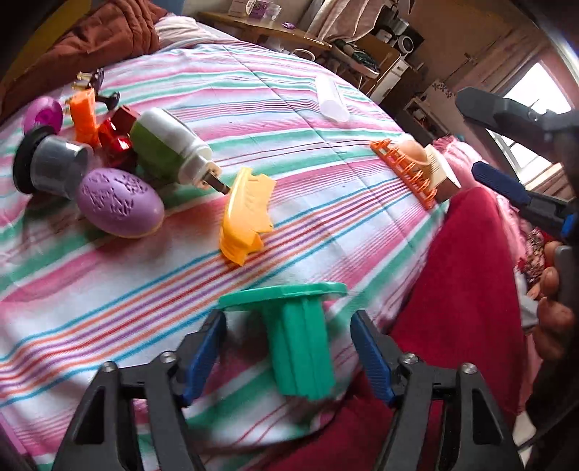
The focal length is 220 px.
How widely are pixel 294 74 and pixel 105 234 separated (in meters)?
0.438

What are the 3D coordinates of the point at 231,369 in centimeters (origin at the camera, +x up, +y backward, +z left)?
(-6.4, -10.9, 3.1)

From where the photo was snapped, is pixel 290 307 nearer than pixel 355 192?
Yes

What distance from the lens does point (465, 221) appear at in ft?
0.599

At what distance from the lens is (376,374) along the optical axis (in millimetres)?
74

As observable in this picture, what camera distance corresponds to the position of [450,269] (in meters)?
0.163

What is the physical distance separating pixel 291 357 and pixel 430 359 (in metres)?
0.102

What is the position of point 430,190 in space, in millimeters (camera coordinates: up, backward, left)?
(105, -306, -238)

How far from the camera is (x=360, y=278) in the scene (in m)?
0.172

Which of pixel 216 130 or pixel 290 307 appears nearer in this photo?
pixel 290 307

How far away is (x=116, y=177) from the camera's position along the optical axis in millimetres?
103

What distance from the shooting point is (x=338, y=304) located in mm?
153

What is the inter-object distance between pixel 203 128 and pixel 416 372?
24.3 cm

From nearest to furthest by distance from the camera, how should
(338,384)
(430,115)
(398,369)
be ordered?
(398,369) < (338,384) < (430,115)

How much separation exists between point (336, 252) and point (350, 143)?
0.615 ft

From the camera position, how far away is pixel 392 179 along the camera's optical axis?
27.6 centimetres

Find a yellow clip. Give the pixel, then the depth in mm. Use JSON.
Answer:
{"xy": [246, 217], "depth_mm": 127}

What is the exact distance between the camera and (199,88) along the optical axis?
214mm
